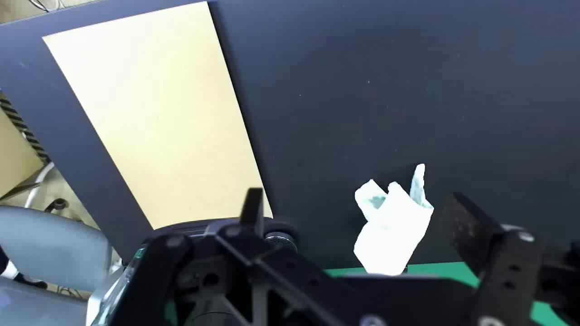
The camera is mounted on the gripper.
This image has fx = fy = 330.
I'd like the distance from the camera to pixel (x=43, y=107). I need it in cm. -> Close to 64.4 cm.
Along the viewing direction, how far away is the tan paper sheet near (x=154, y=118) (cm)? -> It's about 64.1 cm away.
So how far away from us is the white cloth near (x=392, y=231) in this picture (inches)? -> Around 22.2 in.
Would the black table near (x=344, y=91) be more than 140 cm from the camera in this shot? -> No
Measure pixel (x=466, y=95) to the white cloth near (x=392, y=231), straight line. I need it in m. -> Roughly 0.264 m.
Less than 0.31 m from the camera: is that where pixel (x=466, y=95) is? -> No
